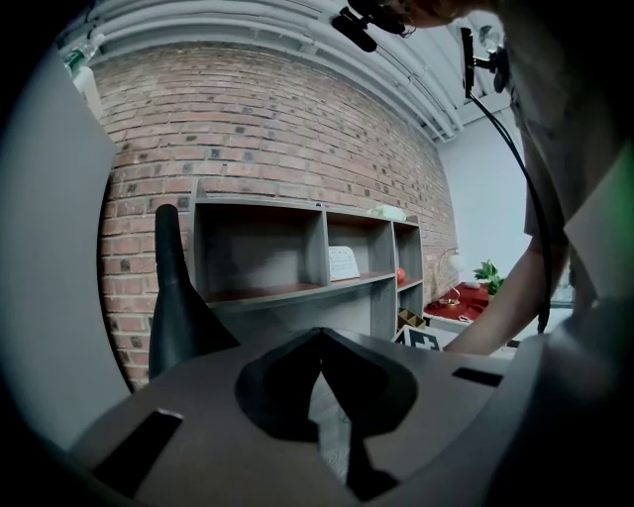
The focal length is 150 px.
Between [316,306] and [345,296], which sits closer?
[316,306]

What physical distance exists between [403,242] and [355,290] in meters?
0.400

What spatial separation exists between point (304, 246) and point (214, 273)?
0.291 meters

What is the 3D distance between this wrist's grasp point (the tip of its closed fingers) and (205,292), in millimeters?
348

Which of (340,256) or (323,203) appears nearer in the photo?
(340,256)

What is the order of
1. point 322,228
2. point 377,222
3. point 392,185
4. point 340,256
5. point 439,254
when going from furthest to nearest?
point 439,254
point 392,185
point 377,222
point 340,256
point 322,228

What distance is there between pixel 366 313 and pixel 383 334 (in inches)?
4.82

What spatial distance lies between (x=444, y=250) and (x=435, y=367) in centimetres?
166.1

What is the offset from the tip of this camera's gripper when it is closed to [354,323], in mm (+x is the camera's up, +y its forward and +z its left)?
(-245, 490, -158)

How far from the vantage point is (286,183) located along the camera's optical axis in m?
0.505

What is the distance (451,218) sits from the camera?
1388 mm

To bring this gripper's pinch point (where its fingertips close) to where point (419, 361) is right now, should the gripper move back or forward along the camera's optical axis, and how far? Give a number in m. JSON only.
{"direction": "back", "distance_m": 0.063}

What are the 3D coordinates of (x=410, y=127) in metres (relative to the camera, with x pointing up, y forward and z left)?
(1.336, 1.121, -0.995)

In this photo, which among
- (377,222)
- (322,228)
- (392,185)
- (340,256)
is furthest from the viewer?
(392,185)

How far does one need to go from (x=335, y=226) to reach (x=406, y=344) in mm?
471

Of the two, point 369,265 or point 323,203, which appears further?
point 369,265

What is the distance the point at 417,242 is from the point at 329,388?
74.0 centimetres

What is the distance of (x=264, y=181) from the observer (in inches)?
18.43

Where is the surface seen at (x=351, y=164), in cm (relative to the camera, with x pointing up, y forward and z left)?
(43.9, 65.6, -17.4)

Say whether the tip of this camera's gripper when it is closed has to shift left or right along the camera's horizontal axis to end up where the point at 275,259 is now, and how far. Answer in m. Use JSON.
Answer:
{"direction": "left", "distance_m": 0.135}

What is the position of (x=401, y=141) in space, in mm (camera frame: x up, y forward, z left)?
(934, 952, -707)

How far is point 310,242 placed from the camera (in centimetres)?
46.3

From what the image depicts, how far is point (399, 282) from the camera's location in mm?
615

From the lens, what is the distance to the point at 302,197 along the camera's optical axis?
0.531 meters

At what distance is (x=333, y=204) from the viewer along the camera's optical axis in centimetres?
59.2

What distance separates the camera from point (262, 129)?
46.3cm

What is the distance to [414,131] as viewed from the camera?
1.158 metres
